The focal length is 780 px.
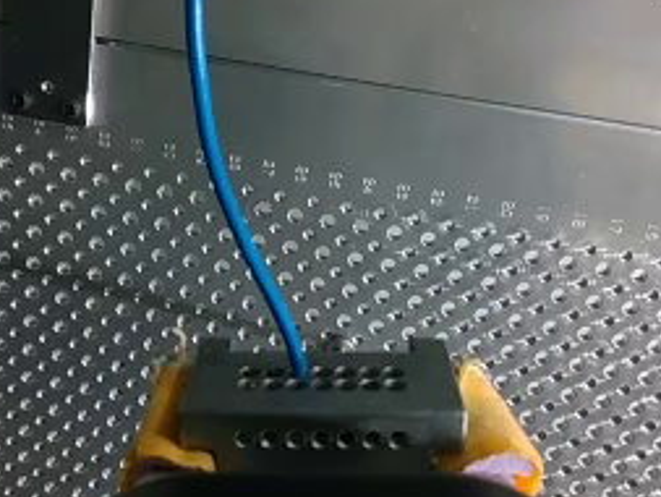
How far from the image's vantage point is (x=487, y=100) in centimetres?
43.8

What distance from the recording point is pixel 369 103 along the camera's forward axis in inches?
17.53

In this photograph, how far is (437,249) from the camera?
462 millimetres

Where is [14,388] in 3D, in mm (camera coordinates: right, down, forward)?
(-211, 93, 516)

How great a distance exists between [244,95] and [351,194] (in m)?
0.083

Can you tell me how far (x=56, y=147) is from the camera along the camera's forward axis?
0.471 metres

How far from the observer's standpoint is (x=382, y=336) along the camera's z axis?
48.0cm

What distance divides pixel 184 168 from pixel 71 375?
161 millimetres

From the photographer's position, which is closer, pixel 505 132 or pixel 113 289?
pixel 505 132

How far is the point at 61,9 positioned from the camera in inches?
17.55

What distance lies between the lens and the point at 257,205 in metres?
0.468

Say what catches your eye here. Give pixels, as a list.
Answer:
- blue cable (228, 197)

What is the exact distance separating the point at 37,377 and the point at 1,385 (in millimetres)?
27

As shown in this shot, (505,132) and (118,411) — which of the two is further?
(118,411)

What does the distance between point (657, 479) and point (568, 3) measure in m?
0.287

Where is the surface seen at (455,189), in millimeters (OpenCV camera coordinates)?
(71, -33, 452)

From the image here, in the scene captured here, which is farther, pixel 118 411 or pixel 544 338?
pixel 118 411

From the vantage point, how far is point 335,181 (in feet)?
1.505
